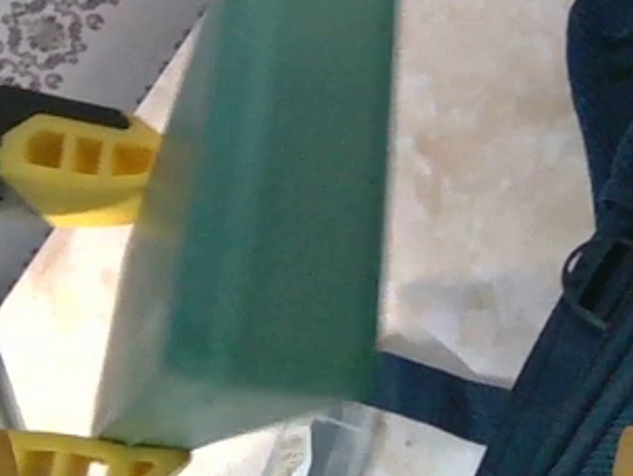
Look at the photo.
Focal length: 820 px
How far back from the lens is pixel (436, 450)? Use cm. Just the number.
35.0
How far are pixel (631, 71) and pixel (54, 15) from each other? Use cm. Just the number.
47.0
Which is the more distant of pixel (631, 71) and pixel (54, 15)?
pixel (54, 15)
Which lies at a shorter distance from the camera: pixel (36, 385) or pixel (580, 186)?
pixel (580, 186)
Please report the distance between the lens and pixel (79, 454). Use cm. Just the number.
21.0
